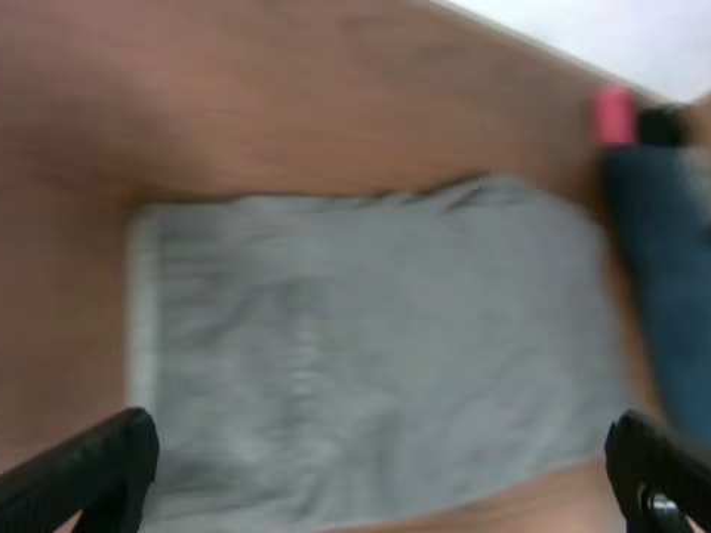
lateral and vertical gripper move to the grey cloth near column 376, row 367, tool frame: Left by 0.3 in and down by 7.4 in.
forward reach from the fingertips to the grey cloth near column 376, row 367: 10.4 in.
